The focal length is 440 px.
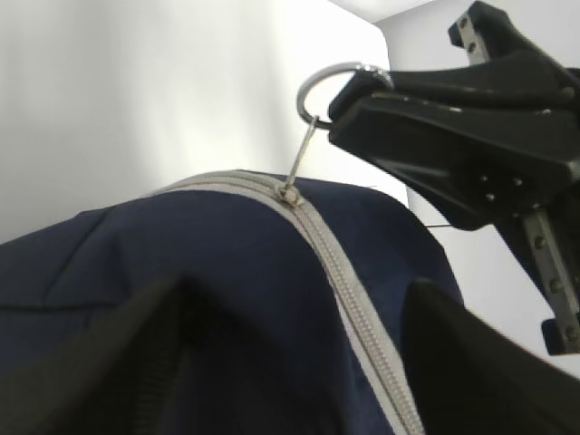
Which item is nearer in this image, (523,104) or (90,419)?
(90,419)

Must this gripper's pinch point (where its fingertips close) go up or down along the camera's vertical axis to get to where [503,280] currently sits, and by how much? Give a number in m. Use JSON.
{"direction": "down", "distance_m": 0.077}

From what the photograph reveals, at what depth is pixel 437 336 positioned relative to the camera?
0.094 metres

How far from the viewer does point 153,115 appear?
30.4 centimetres

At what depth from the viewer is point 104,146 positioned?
0.895 feet

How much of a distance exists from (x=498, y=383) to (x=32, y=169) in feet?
0.786

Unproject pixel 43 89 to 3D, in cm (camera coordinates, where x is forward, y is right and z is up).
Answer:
(24.1, -13.2, 6.1)

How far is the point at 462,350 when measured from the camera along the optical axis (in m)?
0.083

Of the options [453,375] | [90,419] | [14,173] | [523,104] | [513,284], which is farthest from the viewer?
[513,284]

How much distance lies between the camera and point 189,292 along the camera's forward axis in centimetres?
11.4

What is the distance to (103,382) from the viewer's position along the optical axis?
0.222 ft

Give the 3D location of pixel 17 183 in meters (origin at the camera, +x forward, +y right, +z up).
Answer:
(0.229, -0.139, 0.010)

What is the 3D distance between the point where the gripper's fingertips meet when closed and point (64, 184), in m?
0.187

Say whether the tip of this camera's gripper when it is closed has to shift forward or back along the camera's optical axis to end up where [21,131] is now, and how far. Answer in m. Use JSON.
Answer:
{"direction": "forward", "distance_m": 0.110}

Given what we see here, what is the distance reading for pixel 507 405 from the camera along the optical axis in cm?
6.7

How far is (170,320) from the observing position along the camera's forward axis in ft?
0.329

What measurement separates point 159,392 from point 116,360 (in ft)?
0.083

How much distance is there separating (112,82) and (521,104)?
0.229 meters

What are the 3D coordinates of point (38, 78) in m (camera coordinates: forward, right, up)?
(0.239, -0.133, 0.066)

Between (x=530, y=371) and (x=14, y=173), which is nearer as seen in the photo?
(x=530, y=371)

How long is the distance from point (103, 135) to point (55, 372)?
0.226m

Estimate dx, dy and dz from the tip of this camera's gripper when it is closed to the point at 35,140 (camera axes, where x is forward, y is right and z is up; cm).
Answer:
(11.7, -13.6, 6.4)

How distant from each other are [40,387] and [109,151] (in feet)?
0.755

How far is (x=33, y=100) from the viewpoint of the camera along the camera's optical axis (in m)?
0.236

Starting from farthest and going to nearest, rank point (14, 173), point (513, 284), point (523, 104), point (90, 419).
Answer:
point (513, 284)
point (14, 173)
point (523, 104)
point (90, 419)

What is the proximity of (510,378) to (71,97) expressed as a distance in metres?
0.257
